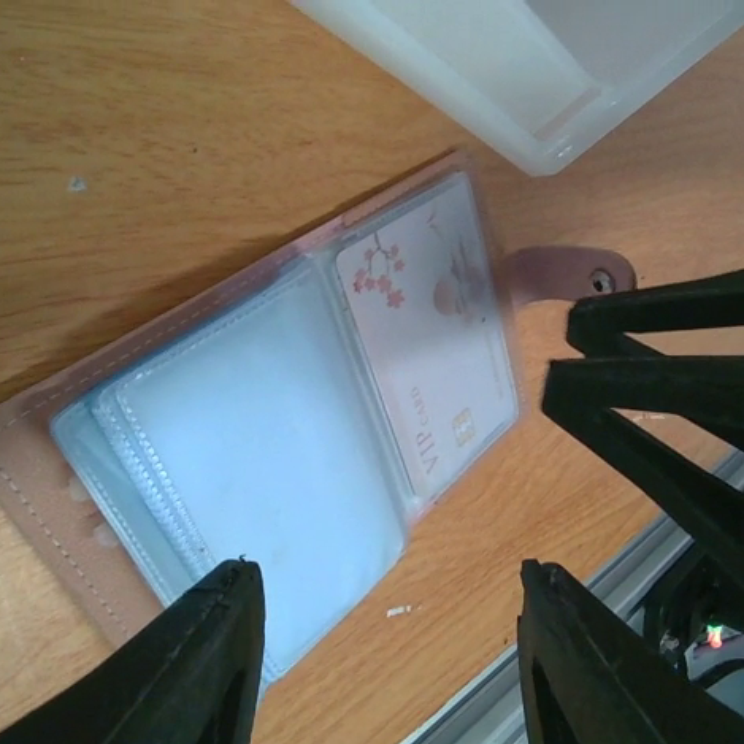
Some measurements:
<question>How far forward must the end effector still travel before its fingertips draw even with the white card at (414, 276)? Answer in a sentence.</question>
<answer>To be level with the white card at (414, 276), the gripper must still advance 105 mm.</answer>
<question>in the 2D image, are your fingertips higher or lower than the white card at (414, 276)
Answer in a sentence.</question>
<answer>In the 2D image, the fingertips appear lower than the white card at (414, 276).</answer>
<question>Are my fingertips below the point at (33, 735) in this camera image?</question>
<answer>No.</answer>
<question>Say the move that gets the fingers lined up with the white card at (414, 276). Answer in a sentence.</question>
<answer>The planar move that aligns the end effector with the white card at (414, 276) is 6 mm to the right and 19 mm up.</answer>
